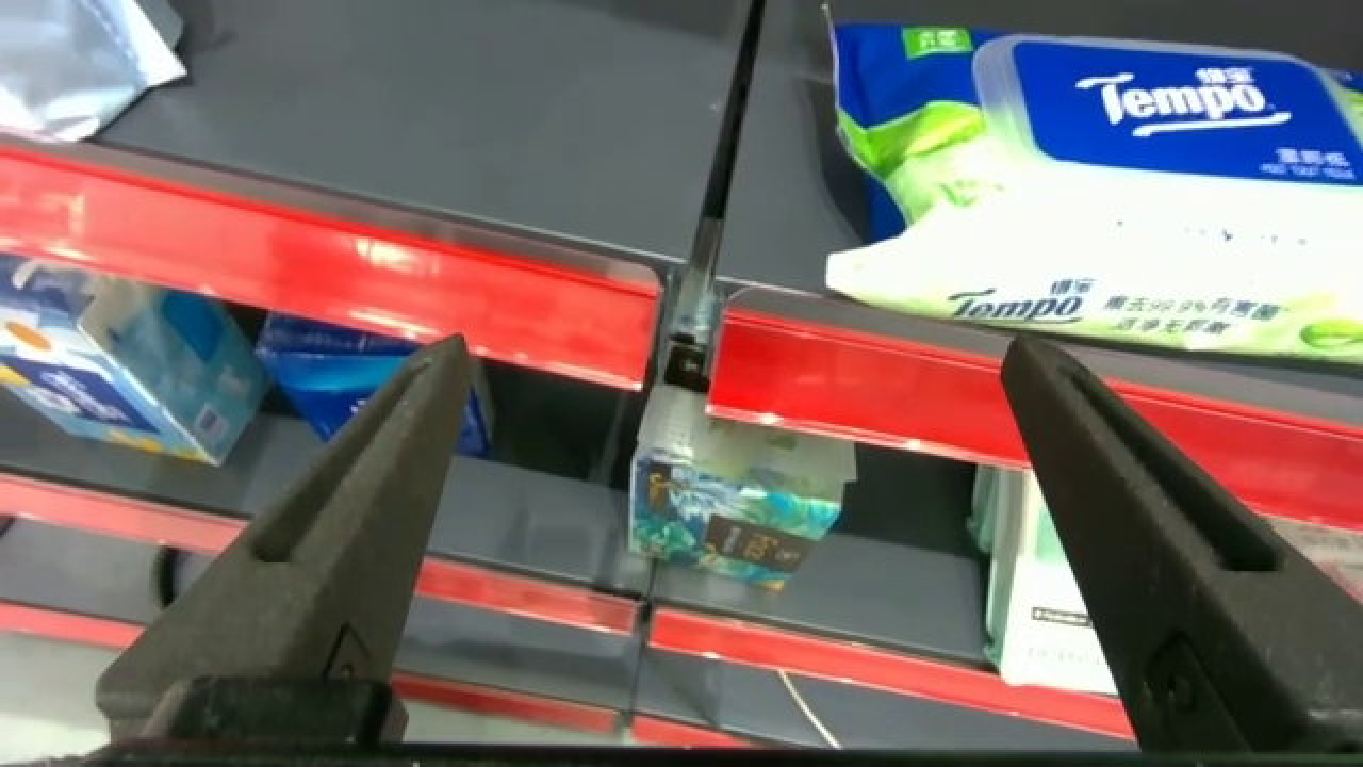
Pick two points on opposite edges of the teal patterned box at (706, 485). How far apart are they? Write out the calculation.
Real span ≈ 13.6 cm
Opposite edges: (635, 462), (829, 525)
Span in pixels = √((829 - 635)² + (525 - 462)²) = 204 px
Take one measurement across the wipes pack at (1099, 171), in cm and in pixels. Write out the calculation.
Real span ≈ 9.9 cm
Opposite edges: (1087, 334), (1109, 41)
Span in pixels = √((1109 - 1087)² + (334 - 41)²) = 294 px
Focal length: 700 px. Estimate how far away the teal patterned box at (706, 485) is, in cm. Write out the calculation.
Depth = focal length · real span / span in pixels = 700 · 13.6 / 204 = 46.7 cm
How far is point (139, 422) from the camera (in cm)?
56.3
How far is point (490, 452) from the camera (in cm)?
64.0
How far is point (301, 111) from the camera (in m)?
0.258
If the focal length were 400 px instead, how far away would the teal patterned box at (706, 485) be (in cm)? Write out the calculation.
Depth = focal length · real span / span in pixels = 400 · 13.6 / 204 = 26.7 cm
